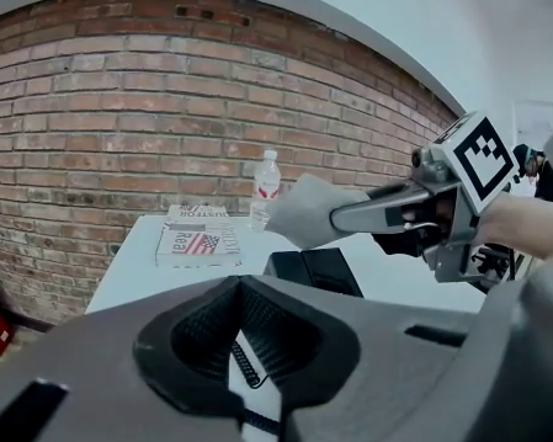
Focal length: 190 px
Between the spot at x=180, y=312 and the telephone at x=314, y=269, the nearer to the camera turns out to be the spot at x=180, y=312.
Seen from the camera, the spot at x=134, y=35 lies at a depth of 25.2cm.
The vector from the spot at x=318, y=262 to the telephone at x=314, y=269 has a length of 1.3cm.
As the crow flies, the spot at x=180, y=312 to the spot at x=120, y=277 is 30.8cm.
The scene depth at the spot at x=387, y=128 is 74.4cm.
